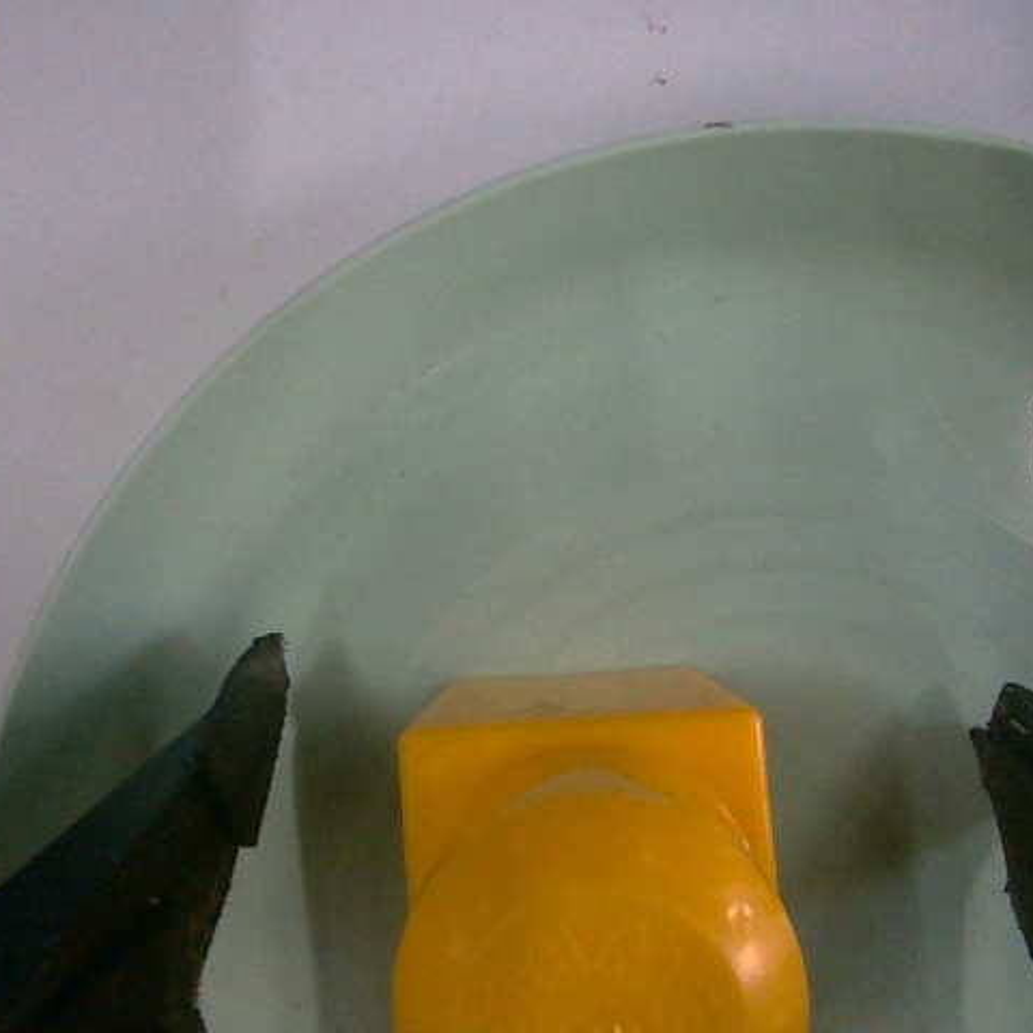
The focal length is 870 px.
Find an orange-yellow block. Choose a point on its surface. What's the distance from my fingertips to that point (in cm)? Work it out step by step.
Where the fingertips would meet: pixel (619, 728), depth ≈ 10.0 cm
Orange-yellow block: pixel (595, 881), depth ≈ 6.7 cm
Forward = object depth − fingertip depth = 6.7 − 10.0 = -3.3 cm
Right of the fingertips ≈ -0.5 cm
Down from the fingertips ≈ 0.5 cm
Distance = √(forward² + right² + down²) = √((-3.3)² + (-0.5)² + 0.5²) = 3.4 cm
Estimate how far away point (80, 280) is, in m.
0.122
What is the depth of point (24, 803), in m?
0.092
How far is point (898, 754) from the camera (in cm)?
10.7
